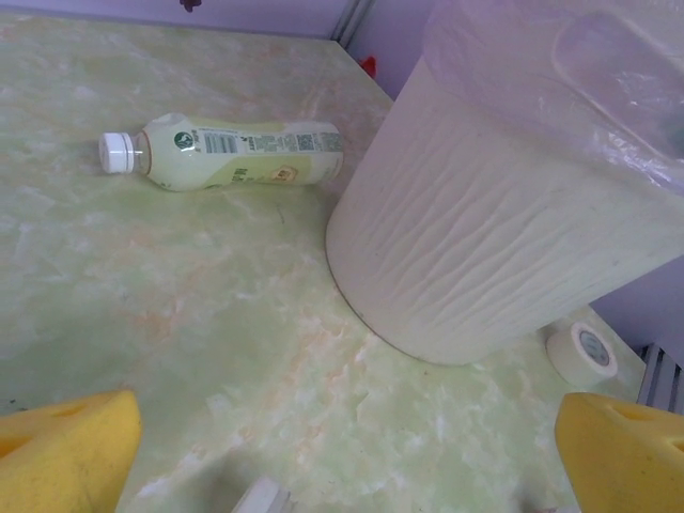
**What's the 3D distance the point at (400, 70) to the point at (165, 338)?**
~64.6 centimeters

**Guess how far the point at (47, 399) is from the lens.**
That's 23.3 centimeters.

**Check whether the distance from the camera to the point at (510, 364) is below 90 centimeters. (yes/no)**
yes

